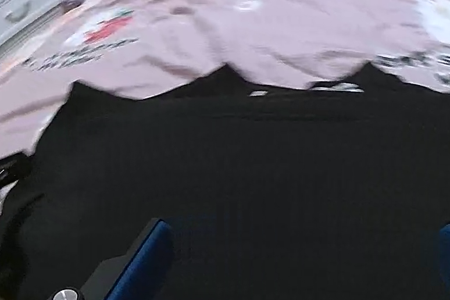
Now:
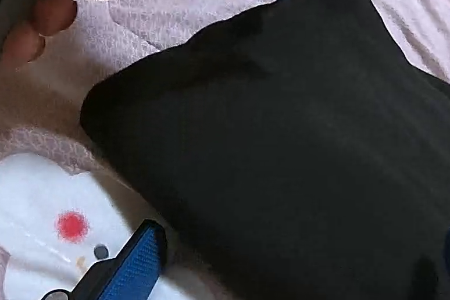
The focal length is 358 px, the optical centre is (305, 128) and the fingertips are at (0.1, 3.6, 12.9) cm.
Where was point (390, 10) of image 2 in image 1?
[150, 58]
